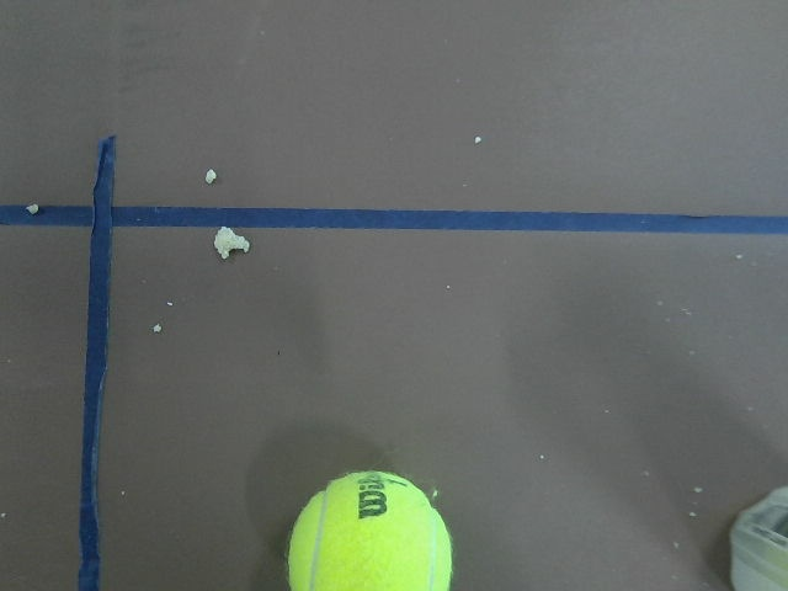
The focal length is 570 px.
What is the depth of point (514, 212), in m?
0.293
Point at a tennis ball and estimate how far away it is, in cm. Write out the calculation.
Location: (367, 534)
Edge pixels: (293, 531), (447, 531)
Size in pixels = 447 − 293 = 154 px
True size ≈ 6.3 cm
Distance from the camera = focal length × true size ÷ size in pixels = 570 × 6.3 ÷ 154 = 23.3 cm
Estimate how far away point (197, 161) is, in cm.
28.3
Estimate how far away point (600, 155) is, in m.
0.299
